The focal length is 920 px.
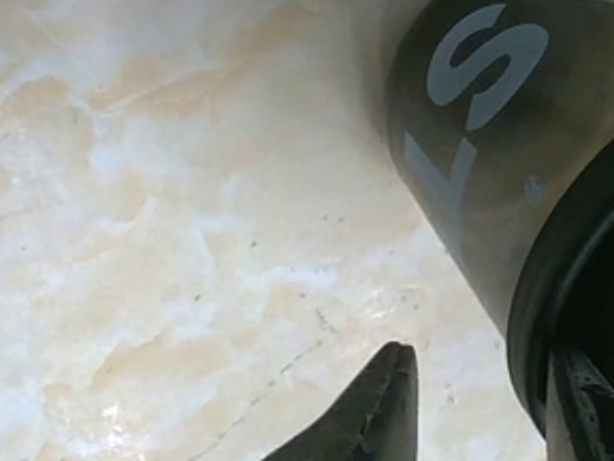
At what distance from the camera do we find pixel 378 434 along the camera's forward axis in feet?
0.339

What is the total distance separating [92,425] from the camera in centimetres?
23.8

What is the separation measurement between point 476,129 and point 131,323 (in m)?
0.102

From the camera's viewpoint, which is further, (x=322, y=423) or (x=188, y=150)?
(x=188, y=150)

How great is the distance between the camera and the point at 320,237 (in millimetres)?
235

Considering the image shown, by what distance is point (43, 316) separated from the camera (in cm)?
21.7

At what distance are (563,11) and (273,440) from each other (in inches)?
5.93

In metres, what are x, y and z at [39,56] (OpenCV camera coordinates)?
(-0.049, -0.033, 0.187)

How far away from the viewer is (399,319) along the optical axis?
259 millimetres

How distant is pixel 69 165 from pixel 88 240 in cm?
1.9

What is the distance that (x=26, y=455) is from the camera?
0.236m

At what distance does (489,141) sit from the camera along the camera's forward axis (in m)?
0.160

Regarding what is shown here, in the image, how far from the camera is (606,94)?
0.141 m

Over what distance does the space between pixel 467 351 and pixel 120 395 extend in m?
0.102

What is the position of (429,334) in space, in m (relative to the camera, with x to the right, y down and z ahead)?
(0.036, 0.030, 0.267)

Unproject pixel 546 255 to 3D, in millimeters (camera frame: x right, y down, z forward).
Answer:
(35, 4, 133)

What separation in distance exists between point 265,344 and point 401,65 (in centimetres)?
8.3

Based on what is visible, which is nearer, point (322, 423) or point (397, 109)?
point (322, 423)

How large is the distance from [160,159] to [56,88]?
0.027 m

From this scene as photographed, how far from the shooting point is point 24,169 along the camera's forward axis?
0.649 ft
